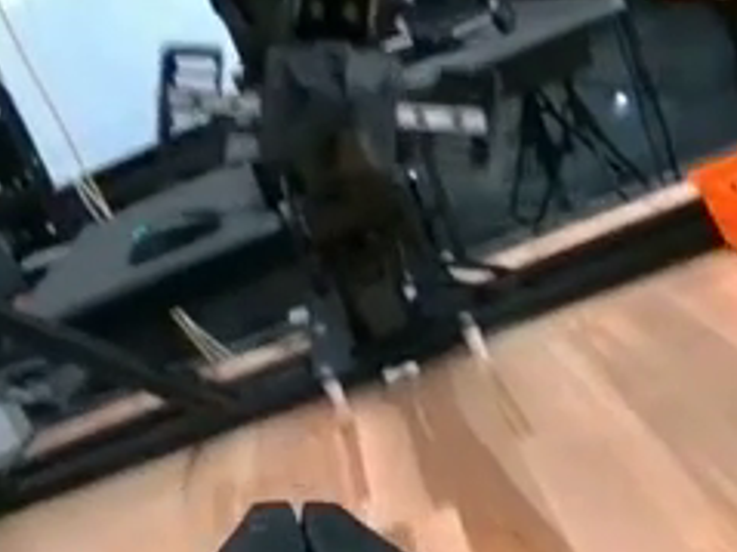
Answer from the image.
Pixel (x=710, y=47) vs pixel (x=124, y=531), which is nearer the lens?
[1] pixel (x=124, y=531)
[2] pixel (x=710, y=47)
[1] pixel (x=124, y=531)
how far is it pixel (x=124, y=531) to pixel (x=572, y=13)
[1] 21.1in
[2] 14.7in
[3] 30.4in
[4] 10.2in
[3] 30.4in
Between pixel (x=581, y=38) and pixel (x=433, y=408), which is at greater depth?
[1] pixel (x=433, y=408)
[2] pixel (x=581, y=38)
[2] pixel (x=581, y=38)
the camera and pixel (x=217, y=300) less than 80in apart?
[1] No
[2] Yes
[2] Yes
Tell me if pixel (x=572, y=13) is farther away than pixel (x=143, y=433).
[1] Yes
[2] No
[1] Yes
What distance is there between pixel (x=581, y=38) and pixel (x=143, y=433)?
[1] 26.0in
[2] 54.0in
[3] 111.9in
[1] 26.0in
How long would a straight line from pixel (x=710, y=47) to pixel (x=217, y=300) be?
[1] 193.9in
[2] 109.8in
[2] 109.8in
